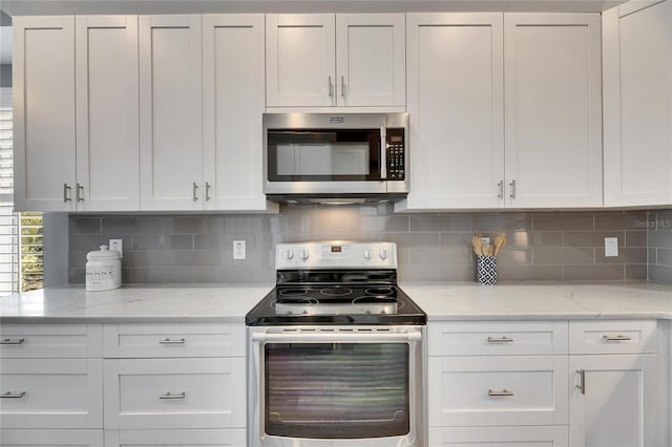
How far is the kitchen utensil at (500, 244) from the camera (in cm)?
201.8
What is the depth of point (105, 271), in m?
1.912
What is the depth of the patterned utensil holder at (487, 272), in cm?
199.8
